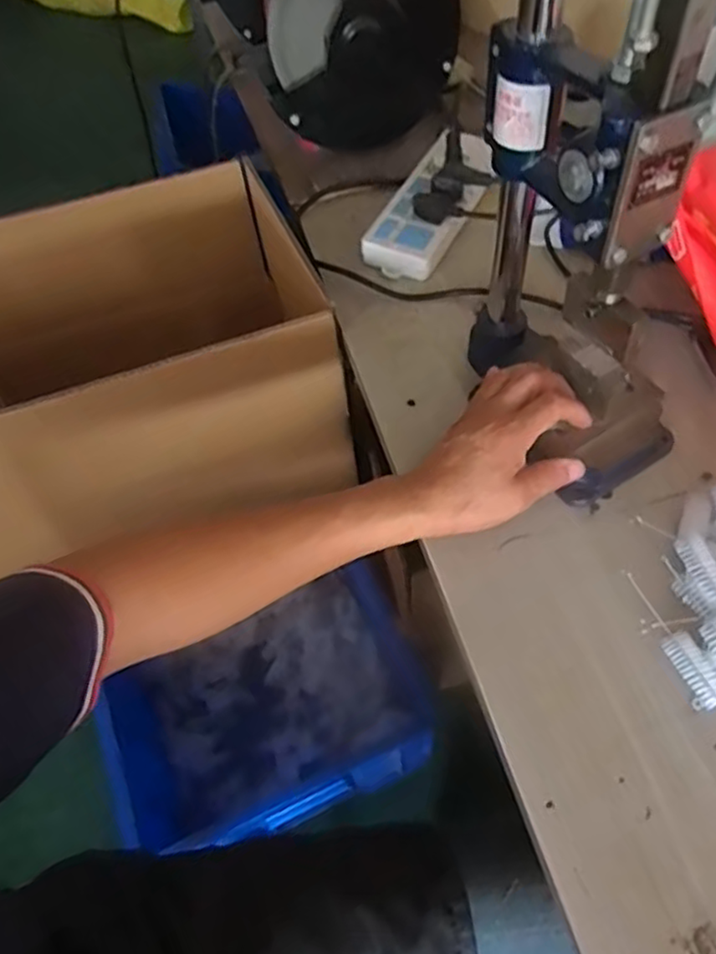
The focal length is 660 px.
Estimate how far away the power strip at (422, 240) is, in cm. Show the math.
Edge pixels: (481, 137), (385, 275)
Real size ≈ 18.4 cm
Size in pixels = √((481 − 385)² + (275 − 137)²) = 168 px
Depth = focal length × real size ÷ size in pixels = 660 × 18.4 ÷ 168 = 72.3 cm
